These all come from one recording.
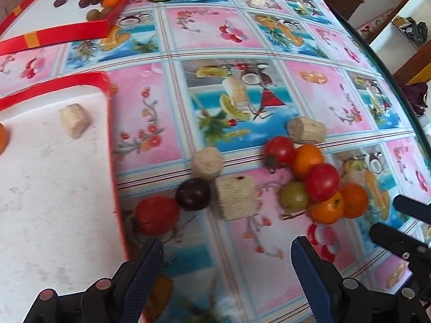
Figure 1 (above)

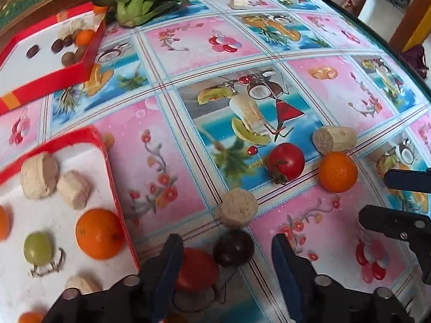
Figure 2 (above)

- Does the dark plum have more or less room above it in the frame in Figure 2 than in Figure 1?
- More
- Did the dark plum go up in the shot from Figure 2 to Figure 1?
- Yes
